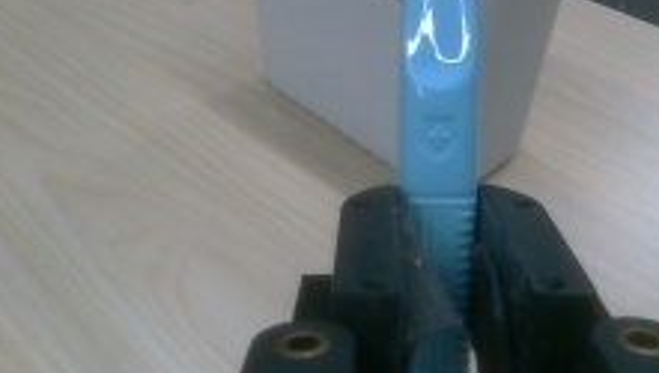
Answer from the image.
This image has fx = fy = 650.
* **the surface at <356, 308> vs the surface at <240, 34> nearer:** The surface at <356, 308>.
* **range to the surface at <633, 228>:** 28.4 cm.
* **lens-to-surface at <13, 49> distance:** 39.4 cm.
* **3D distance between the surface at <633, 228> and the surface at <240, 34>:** 25.4 cm.
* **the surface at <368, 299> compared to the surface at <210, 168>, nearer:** The surface at <368, 299>.
